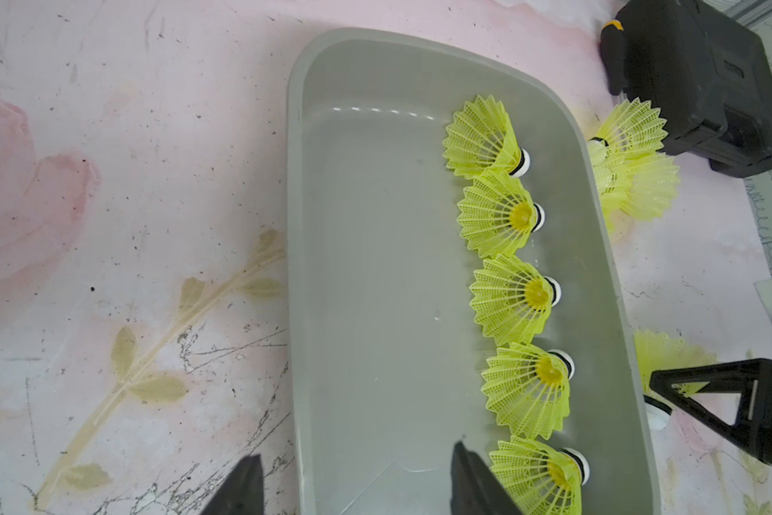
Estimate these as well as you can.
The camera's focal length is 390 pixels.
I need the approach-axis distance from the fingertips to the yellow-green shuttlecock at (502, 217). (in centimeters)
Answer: 23.6
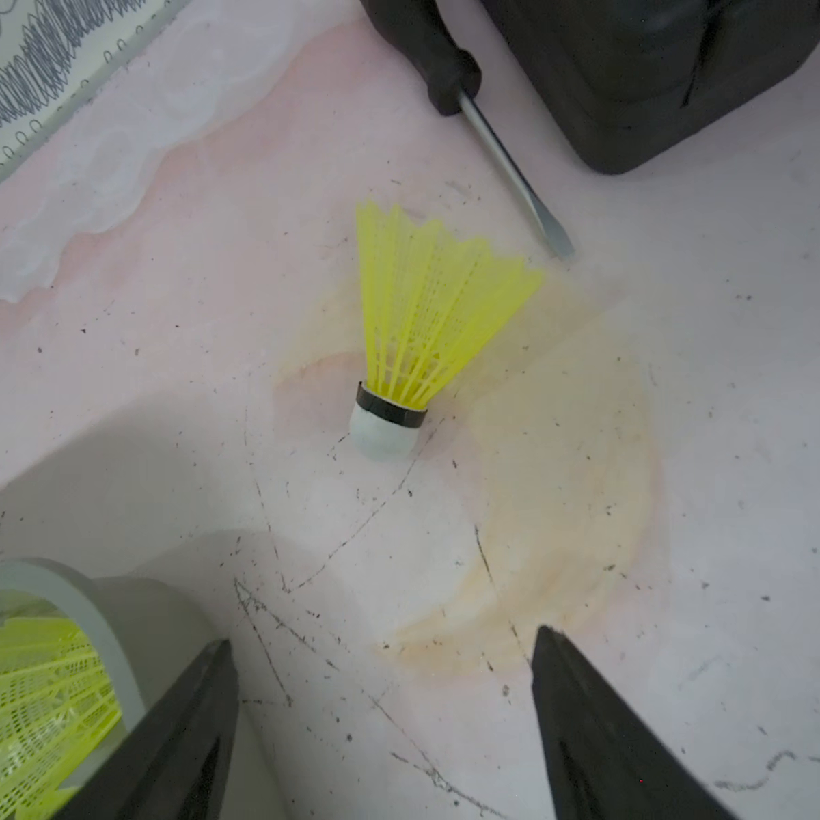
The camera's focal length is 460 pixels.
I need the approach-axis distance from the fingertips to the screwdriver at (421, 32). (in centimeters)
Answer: 15.8
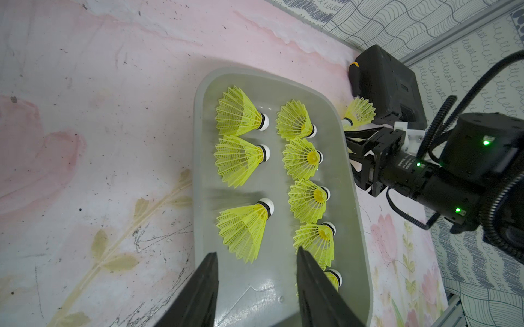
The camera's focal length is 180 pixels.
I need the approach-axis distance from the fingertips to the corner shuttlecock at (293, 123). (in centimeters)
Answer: 24.3
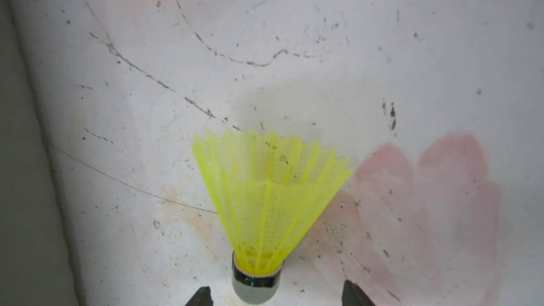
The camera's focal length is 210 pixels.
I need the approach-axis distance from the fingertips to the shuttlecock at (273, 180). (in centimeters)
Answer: 4.4
